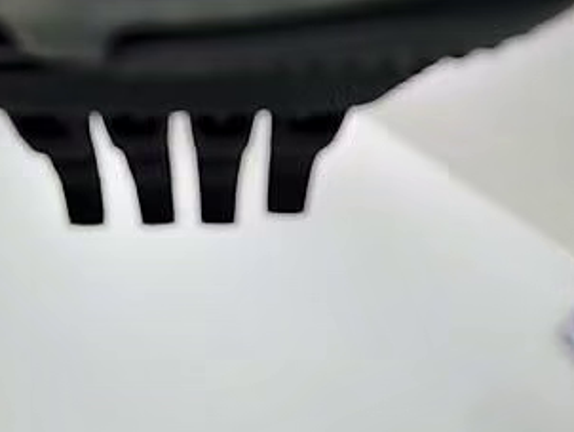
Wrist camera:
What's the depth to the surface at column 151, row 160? The surface at column 151, row 160 lies at roughly 116 mm from the camera.
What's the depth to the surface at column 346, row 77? The surface at column 346, row 77 lies at roughly 72 mm from the camera.
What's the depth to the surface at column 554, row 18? The surface at column 554, row 18 lies at roughly 64 mm from the camera.
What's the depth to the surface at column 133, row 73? The surface at column 133, row 73 lies at roughly 67 mm from the camera.
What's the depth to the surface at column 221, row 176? The surface at column 221, row 176 lies at roughly 122 mm from the camera.
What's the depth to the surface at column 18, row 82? The surface at column 18, row 82 lies at roughly 68 mm from the camera.
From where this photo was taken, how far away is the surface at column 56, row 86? The distance between the lens and the surface at column 56, row 86 is 69 mm.
